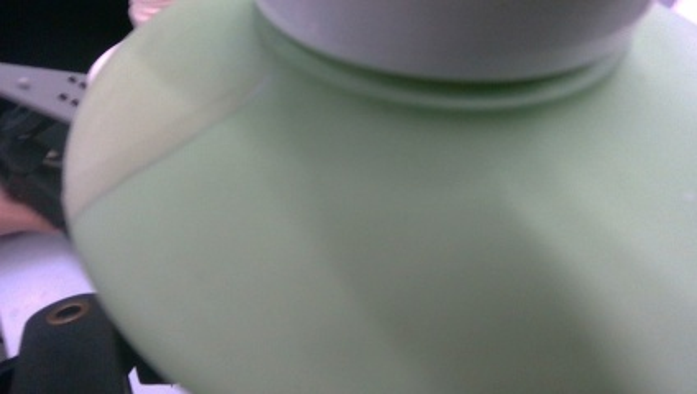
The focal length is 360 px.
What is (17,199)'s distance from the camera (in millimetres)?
253

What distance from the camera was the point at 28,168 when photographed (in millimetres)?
246

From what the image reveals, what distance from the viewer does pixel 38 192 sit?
0.818ft

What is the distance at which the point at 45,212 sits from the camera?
0.258 metres

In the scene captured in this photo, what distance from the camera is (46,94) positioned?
238 mm

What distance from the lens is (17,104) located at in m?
0.225

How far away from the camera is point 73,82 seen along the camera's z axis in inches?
10.09

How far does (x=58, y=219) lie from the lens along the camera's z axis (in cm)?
26.1
